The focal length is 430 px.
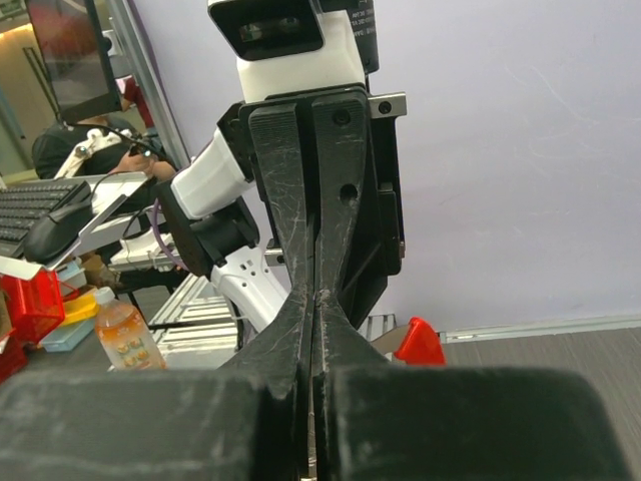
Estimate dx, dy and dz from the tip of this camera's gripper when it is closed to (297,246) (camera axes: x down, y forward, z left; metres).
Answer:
(-0.018, 0.035, 0.007)

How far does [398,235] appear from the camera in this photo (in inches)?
8.67

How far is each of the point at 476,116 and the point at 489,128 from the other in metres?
0.027

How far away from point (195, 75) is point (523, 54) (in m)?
0.477

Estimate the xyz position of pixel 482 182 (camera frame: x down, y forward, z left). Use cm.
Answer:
(-9.1, 68.0, -25.5)

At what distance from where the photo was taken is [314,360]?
0.286ft

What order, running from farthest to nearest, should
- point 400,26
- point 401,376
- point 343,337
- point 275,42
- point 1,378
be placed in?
1. point 1,378
2. point 400,26
3. point 275,42
4. point 343,337
5. point 401,376

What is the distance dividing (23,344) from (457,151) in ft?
9.457

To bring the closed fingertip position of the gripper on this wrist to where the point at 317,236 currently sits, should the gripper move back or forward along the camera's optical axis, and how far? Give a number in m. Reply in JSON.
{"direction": "forward", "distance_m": 0.037}

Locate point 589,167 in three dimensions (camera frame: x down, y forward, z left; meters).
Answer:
(-0.109, 0.642, -0.402)

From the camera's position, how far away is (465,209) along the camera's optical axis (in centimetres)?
70.4

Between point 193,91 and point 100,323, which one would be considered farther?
point 100,323

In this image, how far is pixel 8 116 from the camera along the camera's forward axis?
388.1 cm

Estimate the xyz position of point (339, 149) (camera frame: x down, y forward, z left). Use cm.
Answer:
(-3.8, 18.4, -0.8)

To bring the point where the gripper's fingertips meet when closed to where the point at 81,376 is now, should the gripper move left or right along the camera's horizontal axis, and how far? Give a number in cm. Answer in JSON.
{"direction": "left", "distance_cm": 1.7}

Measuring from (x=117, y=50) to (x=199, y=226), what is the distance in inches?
13.59

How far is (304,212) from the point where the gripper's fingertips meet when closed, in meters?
0.049

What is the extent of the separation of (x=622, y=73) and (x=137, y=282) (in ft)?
4.509

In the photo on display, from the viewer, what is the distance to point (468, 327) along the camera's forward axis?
2.650ft

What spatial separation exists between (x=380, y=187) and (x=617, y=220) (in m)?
0.625

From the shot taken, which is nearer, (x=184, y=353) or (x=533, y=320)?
(x=533, y=320)

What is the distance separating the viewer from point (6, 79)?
12.515 feet

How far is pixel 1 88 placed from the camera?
3.825 m

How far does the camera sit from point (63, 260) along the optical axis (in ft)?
1.682

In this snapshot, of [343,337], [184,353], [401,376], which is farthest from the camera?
[184,353]

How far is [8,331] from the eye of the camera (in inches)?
98.09

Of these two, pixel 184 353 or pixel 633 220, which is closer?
pixel 633 220
